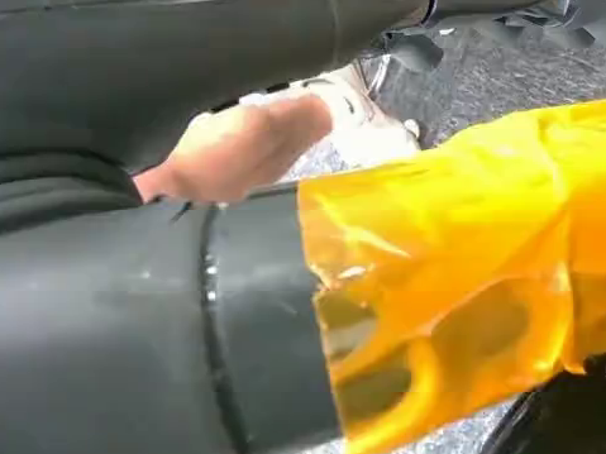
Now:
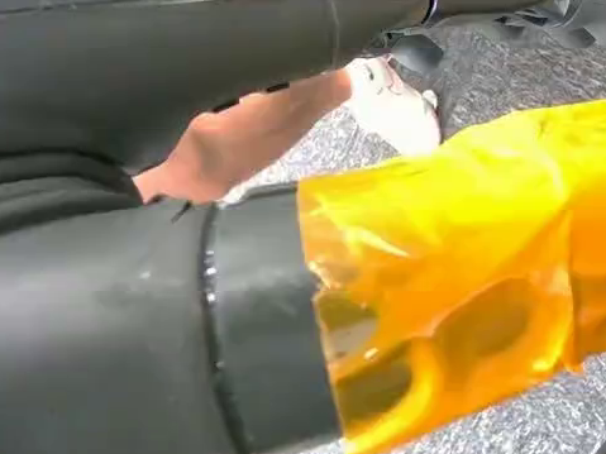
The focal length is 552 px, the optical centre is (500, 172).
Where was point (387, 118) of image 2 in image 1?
[370, 149]
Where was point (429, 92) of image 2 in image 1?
[410, 122]
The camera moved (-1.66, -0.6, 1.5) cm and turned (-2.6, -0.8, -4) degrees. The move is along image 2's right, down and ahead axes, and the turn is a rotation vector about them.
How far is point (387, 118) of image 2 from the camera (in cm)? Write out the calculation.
In image 1: (370, 149)
Lens distortion: small
With the camera's turn undone = (370, 149) rotated by (2.6, 0.8, 4) degrees = (380, 115)
Parallax in x = 380 - 387 = -7 px, too small to triangulate
Depth by eye ≈ 105.1 cm
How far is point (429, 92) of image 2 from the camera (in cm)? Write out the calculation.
In image 1: (410, 122)
Lens distortion: small
With the camera's turn undone = (410, 122) rotated by (2.6, 0.8, 4) degrees = (422, 91)
Parallax in x = 422 - 429 = -7 px, too small to triangulate
Depth by eye ≈ 112.4 cm
